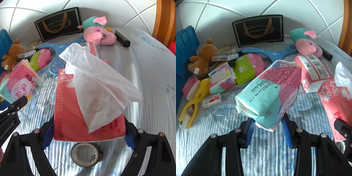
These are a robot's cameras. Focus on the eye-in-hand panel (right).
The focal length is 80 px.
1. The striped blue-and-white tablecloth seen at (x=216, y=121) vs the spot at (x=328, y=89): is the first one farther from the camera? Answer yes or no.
yes
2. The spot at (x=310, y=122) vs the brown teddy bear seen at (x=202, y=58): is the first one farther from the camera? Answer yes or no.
no
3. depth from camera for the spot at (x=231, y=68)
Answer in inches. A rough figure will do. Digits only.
11
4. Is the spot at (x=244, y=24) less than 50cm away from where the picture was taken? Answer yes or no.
yes
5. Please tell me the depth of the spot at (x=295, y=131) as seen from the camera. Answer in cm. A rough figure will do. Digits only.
7
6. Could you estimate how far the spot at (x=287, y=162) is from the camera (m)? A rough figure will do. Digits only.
0.11
